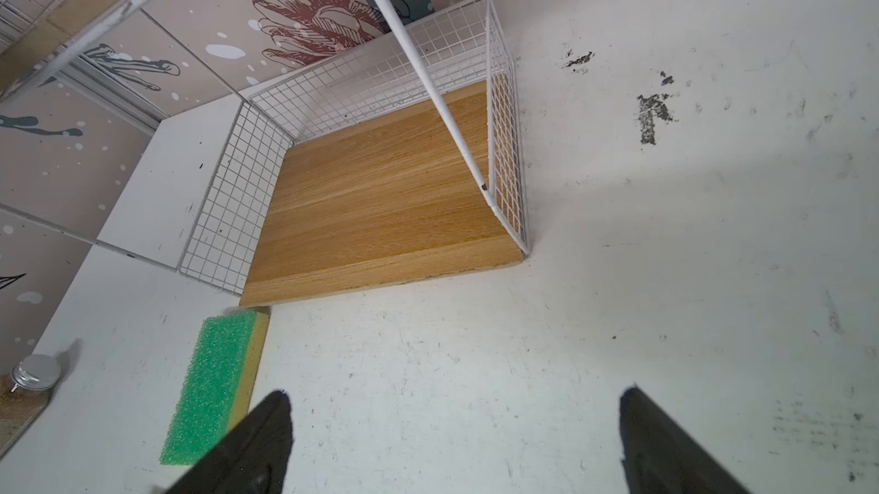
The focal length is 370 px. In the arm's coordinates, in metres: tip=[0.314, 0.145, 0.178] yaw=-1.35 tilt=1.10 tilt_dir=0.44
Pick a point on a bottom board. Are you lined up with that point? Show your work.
Bottom board: at (385, 213)
Spot straight below the gripper: (561, 435)
Gap right in the picture ≈ -0.130 m
Gap up in the picture ≈ 0.170 m
Picture right, in the arm's axes = (cos(yaw), sin(yaw)) = (cos(-1.35), sin(-1.35)) = (0.219, -0.976)
Picture up, in the arm's axes = (-sin(yaw), cos(yaw)) = (0.976, 0.219)
Move = gap right × picture right + gap up × picture up = -0.130 × (0.219, -0.976) + 0.170 × (0.976, 0.219) = (0.137, 0.164) m
New position = tip + move = (0.314, 0.145) + (0.137, 0.164) = (0.451, 0.309) m
Distance to move = √(0.137² + 0.164²) = 0.214 m
Lined up (within 0.02 m)? 0.214 ≥ 0.02, so no
